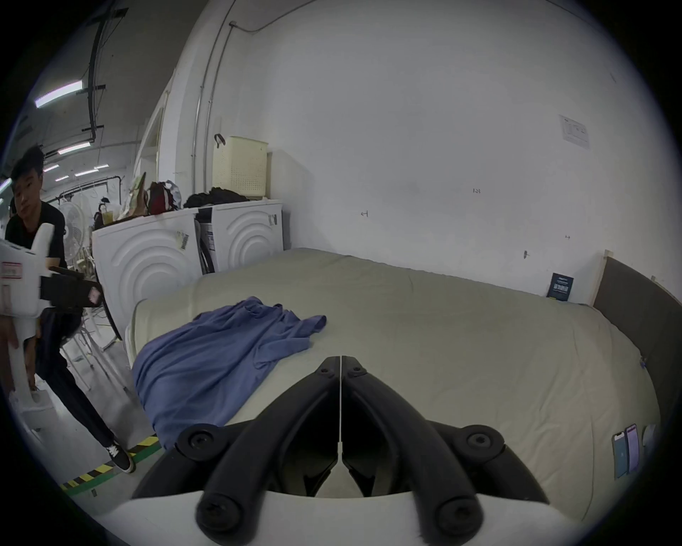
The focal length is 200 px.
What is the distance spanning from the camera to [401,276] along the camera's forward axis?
0.935m

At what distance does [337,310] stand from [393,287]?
0.298 metres

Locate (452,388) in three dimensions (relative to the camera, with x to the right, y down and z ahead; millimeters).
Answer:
(229, 237, 331)

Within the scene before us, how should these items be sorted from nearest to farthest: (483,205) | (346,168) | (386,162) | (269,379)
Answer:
(269,379), (483,205), (386,162), (346,168)

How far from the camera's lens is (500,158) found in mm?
727

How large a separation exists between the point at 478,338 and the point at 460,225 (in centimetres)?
71.2

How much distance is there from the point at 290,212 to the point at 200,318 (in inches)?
47.59

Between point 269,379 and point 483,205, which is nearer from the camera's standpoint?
point 269,379

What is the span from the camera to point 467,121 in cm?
74.4

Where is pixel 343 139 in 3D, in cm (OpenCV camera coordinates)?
(1.7, -87.6, 114.0)

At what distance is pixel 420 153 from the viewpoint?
3.111 feet

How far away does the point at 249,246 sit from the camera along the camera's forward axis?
3.919ft

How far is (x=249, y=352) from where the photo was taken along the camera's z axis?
0.422 metres

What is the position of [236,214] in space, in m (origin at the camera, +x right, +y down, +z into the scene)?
(-0.619, -0.344, 1.060)

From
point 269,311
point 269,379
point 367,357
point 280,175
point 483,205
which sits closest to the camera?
point 269,379

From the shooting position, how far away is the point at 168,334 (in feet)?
1.330

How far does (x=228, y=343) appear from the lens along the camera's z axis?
431 mm

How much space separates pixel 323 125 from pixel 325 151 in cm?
20.7

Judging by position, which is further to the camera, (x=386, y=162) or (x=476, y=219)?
(x=386, y=162)

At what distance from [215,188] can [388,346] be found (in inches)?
55.29

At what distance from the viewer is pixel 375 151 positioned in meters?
1.070

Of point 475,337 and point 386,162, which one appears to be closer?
point 475,337

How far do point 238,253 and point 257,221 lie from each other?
24.7 cm
